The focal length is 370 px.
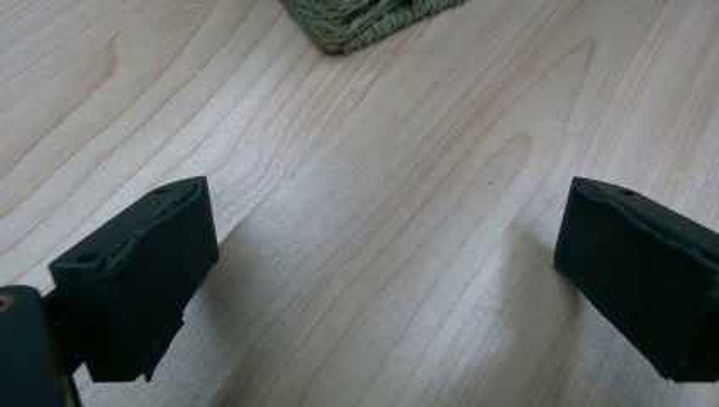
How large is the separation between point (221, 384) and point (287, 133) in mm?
70

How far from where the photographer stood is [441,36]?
12.7 centimetres

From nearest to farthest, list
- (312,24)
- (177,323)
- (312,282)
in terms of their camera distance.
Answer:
(177,323) < (312,282) < (312,24)

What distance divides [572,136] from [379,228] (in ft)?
0.219

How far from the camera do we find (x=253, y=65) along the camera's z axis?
0.400 feet

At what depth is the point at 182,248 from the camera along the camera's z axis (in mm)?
72

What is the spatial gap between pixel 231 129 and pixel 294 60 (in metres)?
0.033

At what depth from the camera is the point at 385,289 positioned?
9.4 cm

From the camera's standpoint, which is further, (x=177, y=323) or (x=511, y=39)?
(x=511, y=39)

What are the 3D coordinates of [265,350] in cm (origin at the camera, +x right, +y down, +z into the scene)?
(-2.3, 3.5, 8.8)

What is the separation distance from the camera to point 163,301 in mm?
67

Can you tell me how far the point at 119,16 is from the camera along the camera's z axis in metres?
0.130

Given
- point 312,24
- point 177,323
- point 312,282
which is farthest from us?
point 312,24

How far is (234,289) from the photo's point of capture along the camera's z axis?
0.094 meters

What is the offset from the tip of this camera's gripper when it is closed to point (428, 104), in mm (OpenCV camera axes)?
(12, -33, 5)

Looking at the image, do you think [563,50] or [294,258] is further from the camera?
[563,50]

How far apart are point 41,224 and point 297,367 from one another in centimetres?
8.1

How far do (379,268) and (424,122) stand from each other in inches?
1.88

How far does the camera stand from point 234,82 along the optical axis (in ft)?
0.391

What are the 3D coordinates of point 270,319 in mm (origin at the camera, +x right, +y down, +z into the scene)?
(-22, 29, 91)

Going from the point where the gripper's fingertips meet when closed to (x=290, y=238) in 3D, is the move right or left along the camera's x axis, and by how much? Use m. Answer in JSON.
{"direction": "left", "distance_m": 0.028}

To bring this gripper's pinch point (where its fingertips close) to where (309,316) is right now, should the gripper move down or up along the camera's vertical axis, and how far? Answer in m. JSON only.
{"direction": "down", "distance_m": 0.026}

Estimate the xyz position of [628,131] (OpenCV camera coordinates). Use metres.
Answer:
(0.083, -0.022, 0.113)

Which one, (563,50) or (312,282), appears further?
(563,50)

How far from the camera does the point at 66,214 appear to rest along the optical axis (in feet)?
0.332

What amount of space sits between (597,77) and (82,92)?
168mm

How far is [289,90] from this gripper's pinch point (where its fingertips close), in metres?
0.051
